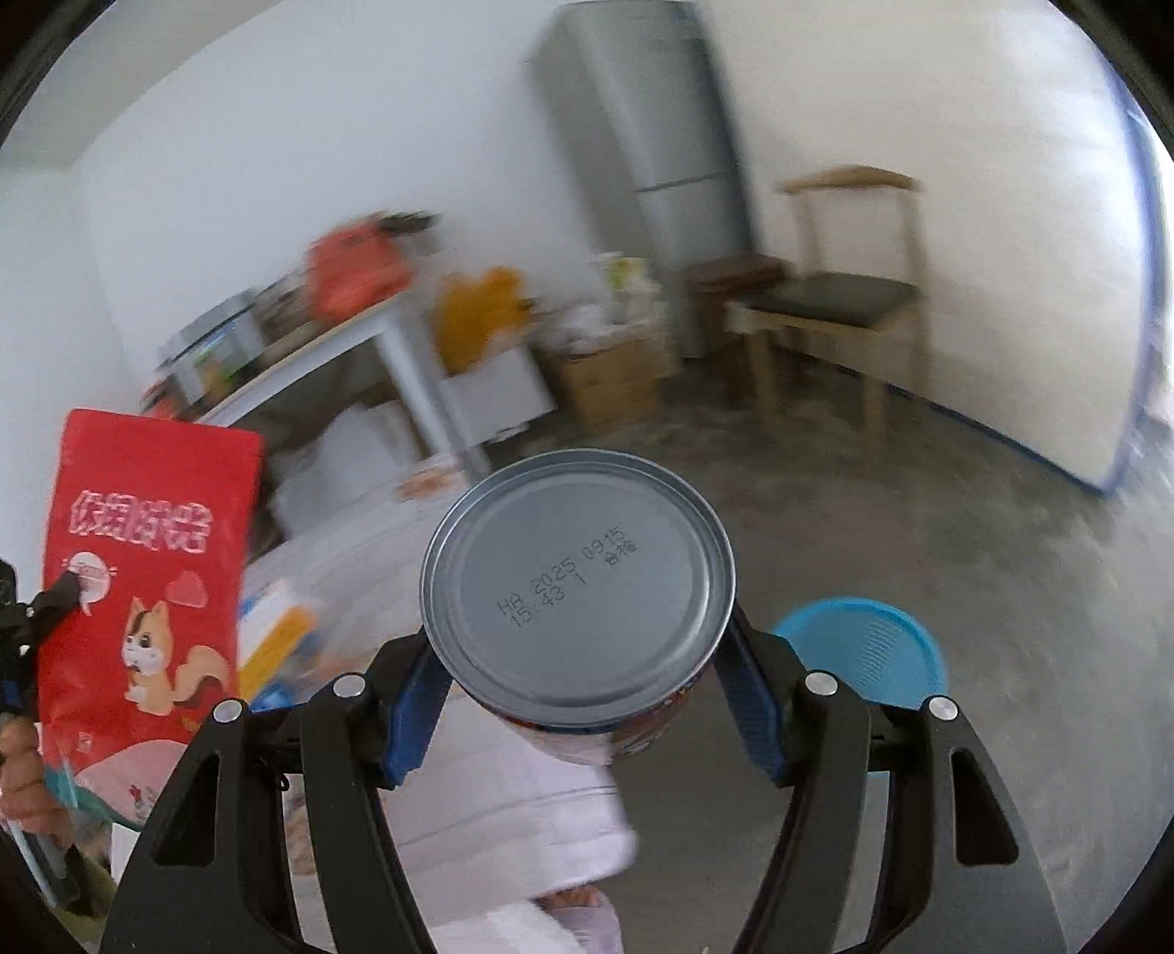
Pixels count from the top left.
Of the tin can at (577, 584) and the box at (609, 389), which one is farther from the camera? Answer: box
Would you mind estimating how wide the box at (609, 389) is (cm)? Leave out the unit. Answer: 31.6
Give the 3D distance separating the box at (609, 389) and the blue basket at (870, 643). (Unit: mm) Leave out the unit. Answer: 1180
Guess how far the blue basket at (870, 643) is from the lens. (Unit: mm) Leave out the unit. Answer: 513
